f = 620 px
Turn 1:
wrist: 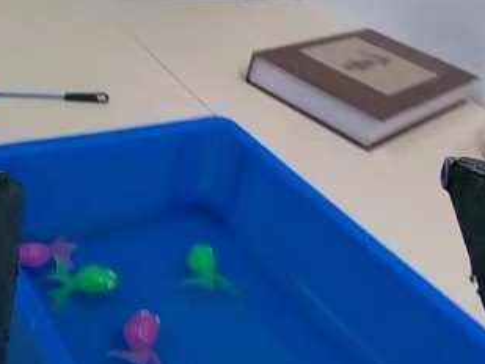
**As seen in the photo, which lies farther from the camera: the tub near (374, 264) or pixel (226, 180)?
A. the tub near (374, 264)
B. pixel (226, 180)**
B

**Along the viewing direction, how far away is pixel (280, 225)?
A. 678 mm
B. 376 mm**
B

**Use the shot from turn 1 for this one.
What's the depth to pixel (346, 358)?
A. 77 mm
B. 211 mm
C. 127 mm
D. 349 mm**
D

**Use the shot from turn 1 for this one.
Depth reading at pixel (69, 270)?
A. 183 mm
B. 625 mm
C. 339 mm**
C

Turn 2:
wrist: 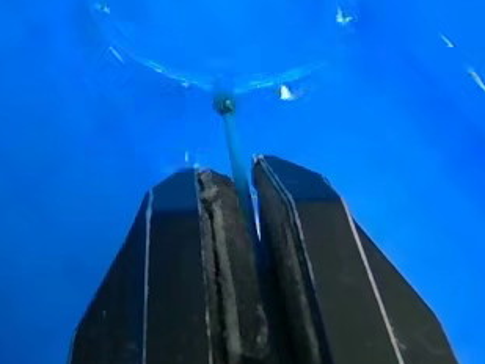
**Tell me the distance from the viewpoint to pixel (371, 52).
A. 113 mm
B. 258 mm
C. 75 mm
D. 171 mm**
D

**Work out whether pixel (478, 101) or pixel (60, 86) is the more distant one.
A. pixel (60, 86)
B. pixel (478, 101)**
B

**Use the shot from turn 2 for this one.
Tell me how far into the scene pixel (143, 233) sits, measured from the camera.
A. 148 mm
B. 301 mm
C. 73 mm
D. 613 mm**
C

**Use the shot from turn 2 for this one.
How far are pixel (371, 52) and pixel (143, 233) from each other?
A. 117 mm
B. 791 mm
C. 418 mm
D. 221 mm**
A

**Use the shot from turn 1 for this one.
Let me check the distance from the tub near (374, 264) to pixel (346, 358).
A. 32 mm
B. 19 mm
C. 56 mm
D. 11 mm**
C

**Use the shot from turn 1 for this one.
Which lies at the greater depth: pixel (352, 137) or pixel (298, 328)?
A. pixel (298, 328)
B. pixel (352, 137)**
B

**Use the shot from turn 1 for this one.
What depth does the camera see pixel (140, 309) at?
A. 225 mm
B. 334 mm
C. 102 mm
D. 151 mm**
B

